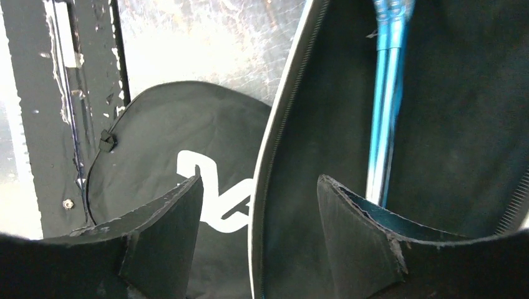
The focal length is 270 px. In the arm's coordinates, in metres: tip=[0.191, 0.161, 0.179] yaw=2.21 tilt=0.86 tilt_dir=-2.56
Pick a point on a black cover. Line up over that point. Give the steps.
Black cover: at (188, 121)
Where the gripper would land: (252, 161)
Offset right in the image ~ -0.067 m
Offset up in the image ~ 0.044 m
Image right, in the arm's axes = (cos(yaw), sin(yaw)) = (cos(2.21), sin(2.21)) = (-0.597, 0.803)
Image up, in the arm's axes = (-sin(yaw), cos(yaw)) = (-0.803, -0.597)
Move = offset right * image right + offset up * image up = -0.067 * (-0.597, 0.803) + 0.044 * (-0.803, -0.597) = (0.005, -0.080) m
New position = tip + move = (0.191, 0.161) + (0.005, -0.080) = (0.196, 0.081) m
Length of the move = sqrt(0.005**2 + (-0.080)**2) = 0.080 m
Already lined up (within 0.02 m)? 0.080 >= 0.02, so no
